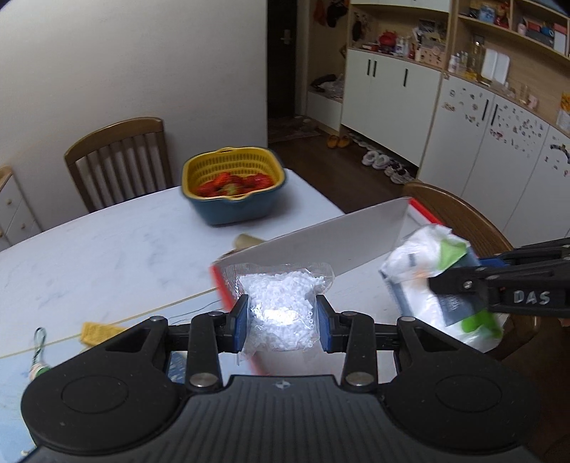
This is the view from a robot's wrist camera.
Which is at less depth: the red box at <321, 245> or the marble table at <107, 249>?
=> the red box
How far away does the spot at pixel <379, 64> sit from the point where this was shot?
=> 174.3 cm
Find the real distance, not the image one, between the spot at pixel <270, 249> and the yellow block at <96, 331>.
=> 24.8 cm
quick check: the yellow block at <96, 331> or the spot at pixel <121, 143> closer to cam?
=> the yellow block at <96, 331>
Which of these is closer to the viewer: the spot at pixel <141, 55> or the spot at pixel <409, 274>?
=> the spot at pixel <409, 274>
